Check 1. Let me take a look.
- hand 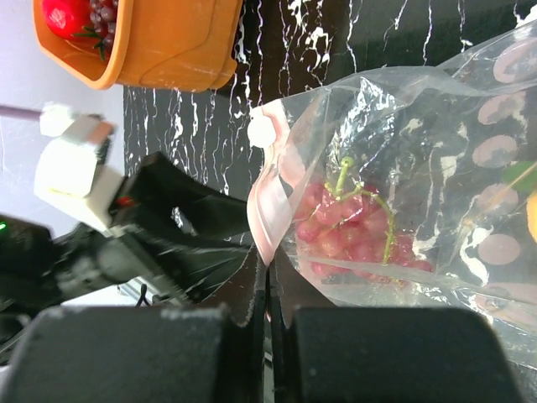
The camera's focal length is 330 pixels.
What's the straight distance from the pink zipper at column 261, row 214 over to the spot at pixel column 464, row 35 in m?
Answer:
0.244
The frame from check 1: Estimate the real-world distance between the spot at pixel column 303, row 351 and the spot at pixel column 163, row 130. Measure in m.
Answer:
0.633
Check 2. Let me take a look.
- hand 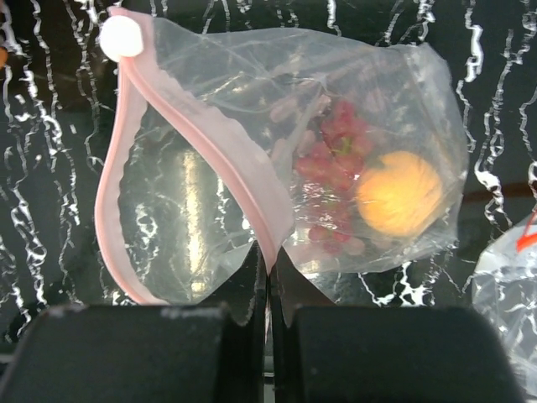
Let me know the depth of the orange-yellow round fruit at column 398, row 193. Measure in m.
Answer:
0.351
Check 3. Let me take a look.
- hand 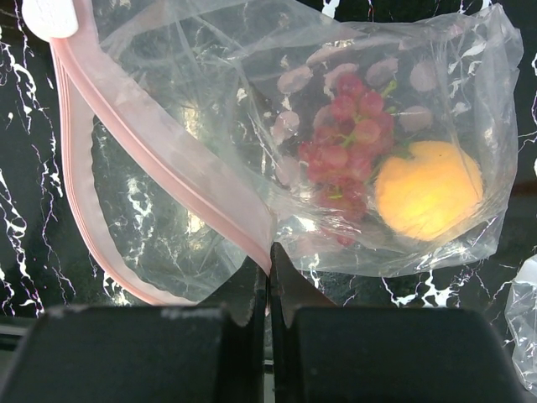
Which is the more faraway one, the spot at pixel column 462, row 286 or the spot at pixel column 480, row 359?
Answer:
spot at pixel column 462, row 286
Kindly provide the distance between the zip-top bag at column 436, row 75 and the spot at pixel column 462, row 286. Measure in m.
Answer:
0.212
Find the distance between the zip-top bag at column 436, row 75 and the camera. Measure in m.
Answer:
0.281
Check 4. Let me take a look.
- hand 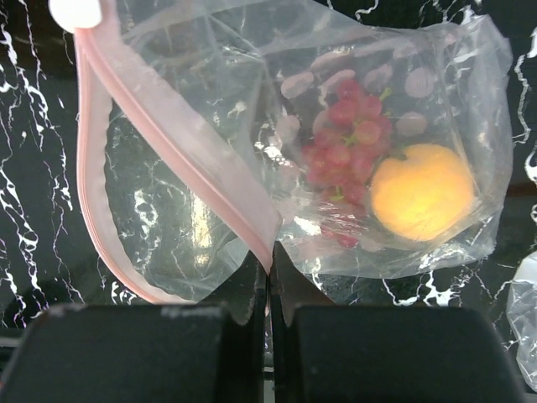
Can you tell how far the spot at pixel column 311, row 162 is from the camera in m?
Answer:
0.316
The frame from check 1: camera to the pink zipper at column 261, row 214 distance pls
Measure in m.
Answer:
0.142
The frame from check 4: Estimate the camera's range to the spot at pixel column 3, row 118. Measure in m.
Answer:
0.343
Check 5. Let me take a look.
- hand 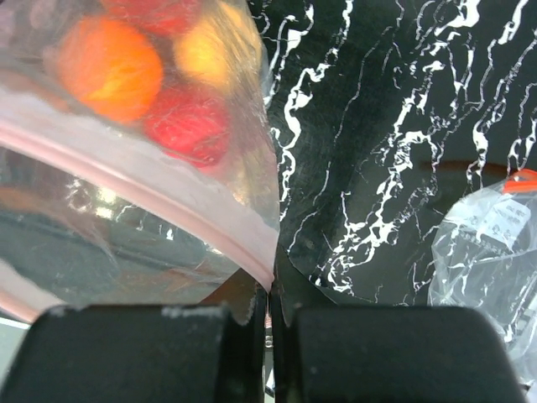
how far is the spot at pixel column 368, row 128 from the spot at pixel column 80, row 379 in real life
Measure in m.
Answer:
0.376
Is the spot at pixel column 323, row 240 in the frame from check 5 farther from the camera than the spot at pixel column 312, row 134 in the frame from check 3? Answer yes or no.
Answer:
yes
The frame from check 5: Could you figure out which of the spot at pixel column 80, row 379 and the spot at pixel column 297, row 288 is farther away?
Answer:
spot at pixel column 297, row 288
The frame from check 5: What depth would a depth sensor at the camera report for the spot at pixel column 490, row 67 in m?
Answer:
0.362
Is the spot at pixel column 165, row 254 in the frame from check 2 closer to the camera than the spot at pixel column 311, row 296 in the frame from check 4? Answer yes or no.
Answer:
no
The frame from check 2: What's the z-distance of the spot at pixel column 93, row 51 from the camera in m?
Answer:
0.356
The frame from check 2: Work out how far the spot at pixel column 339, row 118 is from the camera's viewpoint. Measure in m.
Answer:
0.347
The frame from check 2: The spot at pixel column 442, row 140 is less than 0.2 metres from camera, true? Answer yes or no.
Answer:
no
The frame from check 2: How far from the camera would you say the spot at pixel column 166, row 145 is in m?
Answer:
0.373
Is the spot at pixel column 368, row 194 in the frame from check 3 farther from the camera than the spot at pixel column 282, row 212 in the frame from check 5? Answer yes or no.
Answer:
no
